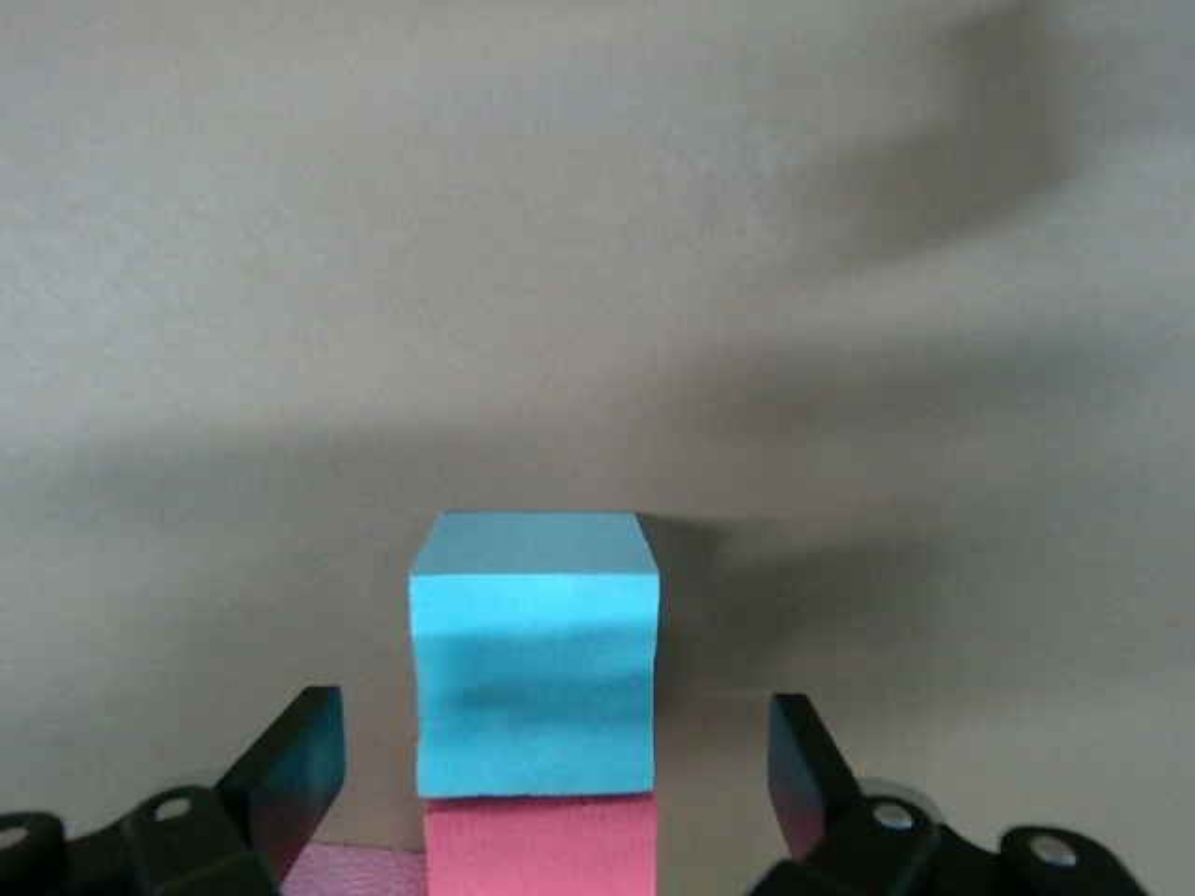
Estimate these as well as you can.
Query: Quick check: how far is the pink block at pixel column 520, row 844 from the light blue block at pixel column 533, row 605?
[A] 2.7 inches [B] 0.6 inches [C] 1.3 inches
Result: [A] 2.7 inches
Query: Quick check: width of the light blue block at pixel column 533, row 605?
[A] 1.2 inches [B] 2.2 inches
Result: [B] 2.2 inches
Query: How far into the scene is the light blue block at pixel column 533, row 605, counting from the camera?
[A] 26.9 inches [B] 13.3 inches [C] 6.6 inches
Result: [C] 6.6 inches
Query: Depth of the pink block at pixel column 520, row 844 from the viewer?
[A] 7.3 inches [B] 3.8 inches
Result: [A] 7.3 inches
